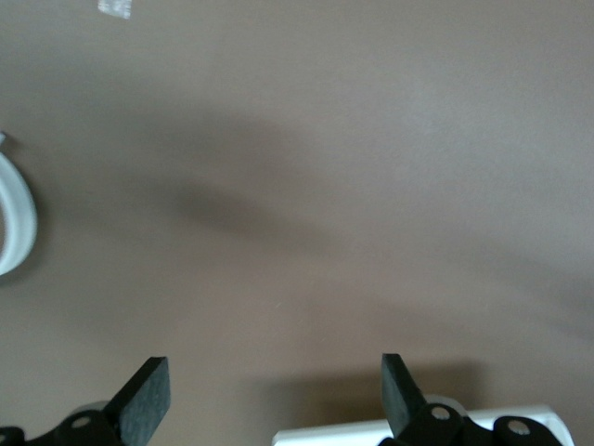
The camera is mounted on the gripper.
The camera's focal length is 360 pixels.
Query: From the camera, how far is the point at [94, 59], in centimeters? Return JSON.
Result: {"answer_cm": 31.3}
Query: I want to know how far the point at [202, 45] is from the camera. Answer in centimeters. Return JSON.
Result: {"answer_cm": 30.9}
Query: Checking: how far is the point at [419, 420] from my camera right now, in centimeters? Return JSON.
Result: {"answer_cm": 10.1}
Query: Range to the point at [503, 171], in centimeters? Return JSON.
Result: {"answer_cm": 33.5}
